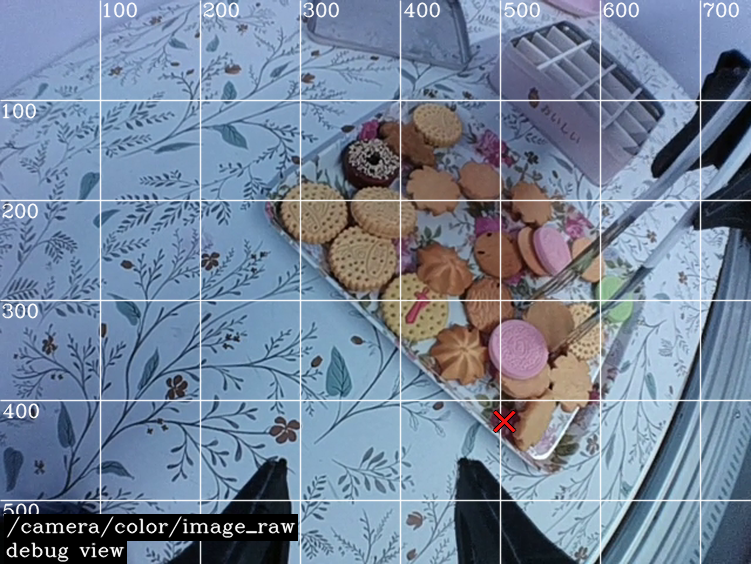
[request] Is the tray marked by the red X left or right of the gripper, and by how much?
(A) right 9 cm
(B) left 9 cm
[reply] (A) right 9 cm
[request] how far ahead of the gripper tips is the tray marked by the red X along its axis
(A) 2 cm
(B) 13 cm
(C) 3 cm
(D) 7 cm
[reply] (B) 13 cm
